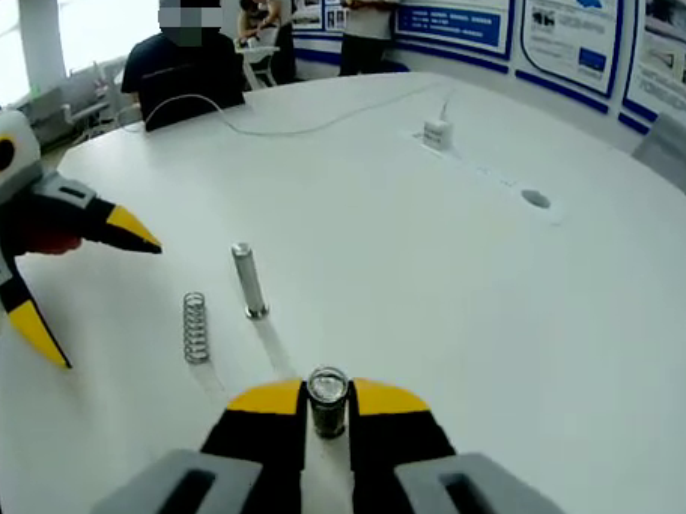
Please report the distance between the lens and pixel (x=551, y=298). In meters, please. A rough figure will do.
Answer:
0.22 m or so.
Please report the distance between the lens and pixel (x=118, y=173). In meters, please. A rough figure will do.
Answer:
0.38 m or so.
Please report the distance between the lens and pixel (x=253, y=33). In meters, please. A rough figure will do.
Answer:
1.99 m or so.
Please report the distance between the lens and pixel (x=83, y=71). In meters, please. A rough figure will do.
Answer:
2.53 m or so.
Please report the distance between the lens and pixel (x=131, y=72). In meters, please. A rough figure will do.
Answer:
0.70 m or so.
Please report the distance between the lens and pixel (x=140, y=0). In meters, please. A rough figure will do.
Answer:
2.49 m or so.
